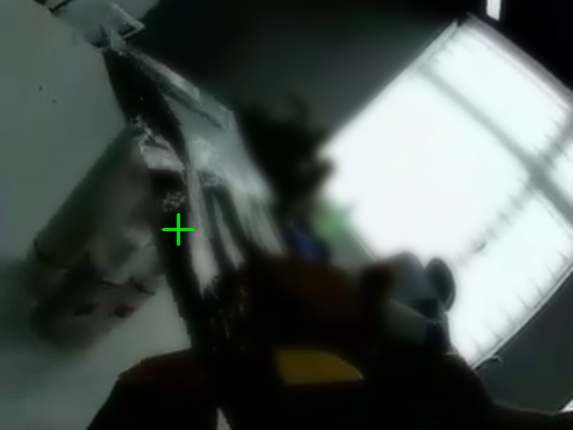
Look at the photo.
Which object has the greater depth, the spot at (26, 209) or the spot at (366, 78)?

spot at (366, 78)

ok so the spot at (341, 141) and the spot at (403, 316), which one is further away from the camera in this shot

spot at (341, 141)

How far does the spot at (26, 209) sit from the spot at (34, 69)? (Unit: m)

0.38

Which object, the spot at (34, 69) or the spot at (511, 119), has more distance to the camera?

spot at (511, 119)

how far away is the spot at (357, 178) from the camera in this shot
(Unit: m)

2.59

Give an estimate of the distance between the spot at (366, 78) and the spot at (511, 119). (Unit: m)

1.08

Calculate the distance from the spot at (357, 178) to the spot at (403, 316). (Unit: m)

2.46

